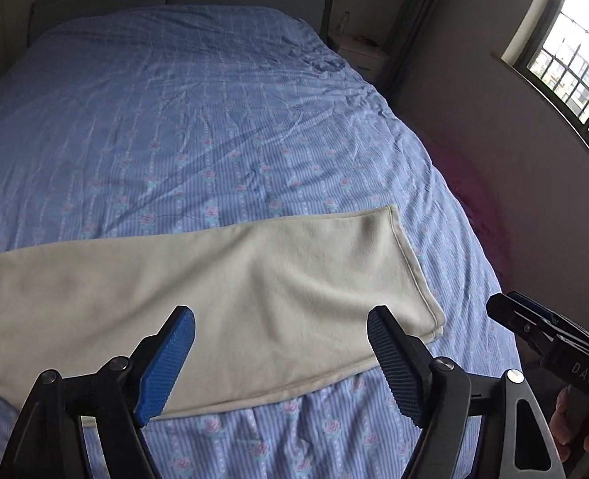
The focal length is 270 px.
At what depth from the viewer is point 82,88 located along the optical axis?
0.495m

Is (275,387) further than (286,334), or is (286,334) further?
(286,334)

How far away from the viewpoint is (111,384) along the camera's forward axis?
2.34 inches

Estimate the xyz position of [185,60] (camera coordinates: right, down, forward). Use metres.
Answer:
(-0.330, -0.554, 0.662)

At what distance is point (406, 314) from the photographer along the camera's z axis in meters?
0.408

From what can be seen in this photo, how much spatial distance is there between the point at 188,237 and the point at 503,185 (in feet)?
4.813

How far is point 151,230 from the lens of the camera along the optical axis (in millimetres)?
367

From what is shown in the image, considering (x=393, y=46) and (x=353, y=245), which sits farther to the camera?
(x=393, y=46)

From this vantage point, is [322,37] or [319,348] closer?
[319,348]

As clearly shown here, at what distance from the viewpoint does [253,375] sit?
306 mm

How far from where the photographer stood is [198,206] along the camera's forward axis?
1.333 ft

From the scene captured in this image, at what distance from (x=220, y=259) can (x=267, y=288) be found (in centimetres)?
7.8

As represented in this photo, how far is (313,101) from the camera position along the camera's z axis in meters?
0.683

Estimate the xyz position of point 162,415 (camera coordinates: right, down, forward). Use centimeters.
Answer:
(-15.5, 21.2, 24.8)

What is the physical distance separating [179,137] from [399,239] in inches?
18.35

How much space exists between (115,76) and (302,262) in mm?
732

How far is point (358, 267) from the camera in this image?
1.416 ft

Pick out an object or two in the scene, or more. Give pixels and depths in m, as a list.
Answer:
- cream pants [213,292]: 0.347 m
- bed [196,115]: 0.523 m
